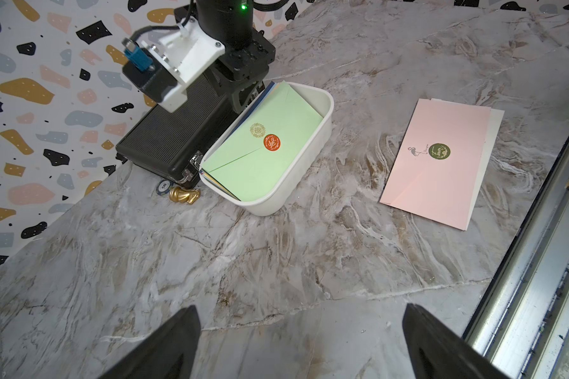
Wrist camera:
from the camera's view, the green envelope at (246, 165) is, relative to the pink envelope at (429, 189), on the left.
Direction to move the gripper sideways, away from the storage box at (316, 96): left.
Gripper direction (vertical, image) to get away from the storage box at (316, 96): down.
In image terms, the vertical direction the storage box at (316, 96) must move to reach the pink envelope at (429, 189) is down.
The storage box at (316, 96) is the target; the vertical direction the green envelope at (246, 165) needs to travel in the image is up.
